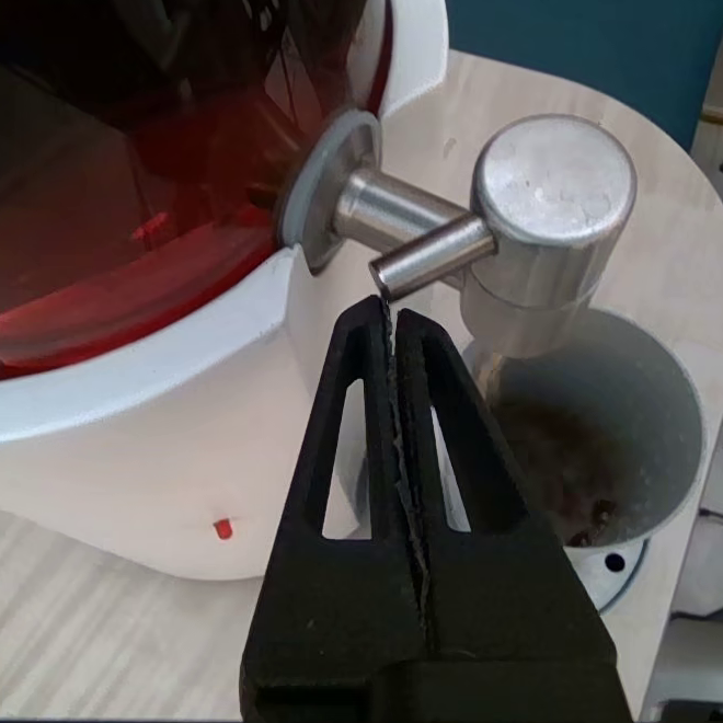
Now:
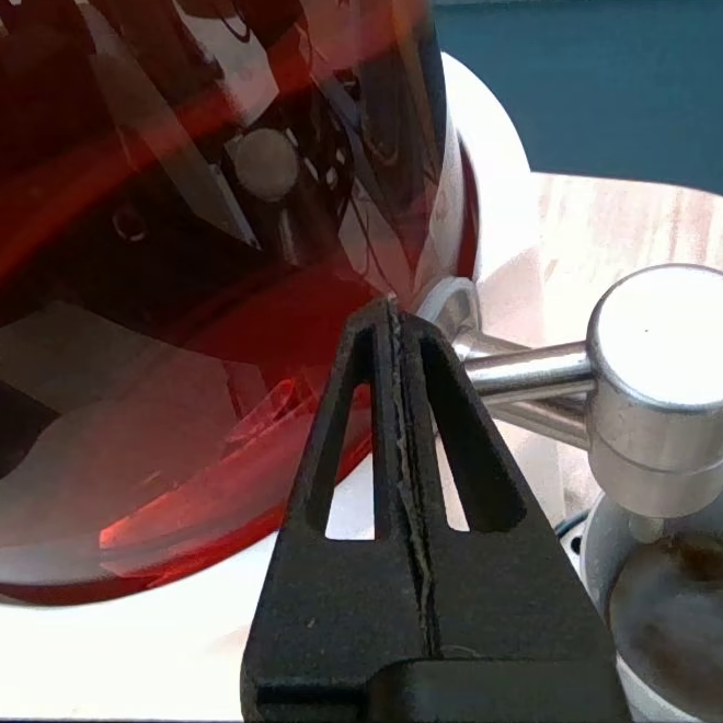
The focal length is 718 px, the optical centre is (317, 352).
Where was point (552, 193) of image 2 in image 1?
[460, 73]
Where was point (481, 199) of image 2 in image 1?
[396, 39]
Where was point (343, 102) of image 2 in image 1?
out of view
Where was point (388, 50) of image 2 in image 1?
out of view
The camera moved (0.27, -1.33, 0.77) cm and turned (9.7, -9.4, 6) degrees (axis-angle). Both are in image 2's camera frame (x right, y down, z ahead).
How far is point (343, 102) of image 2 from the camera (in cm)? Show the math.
Same point in image 1: out of view, so can't triangulate
Depth ≈ 12.0 cm
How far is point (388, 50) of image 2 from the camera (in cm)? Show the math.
Same point in image 1: out of view, so can't triangulate
Depth ≈ 12.7 cm
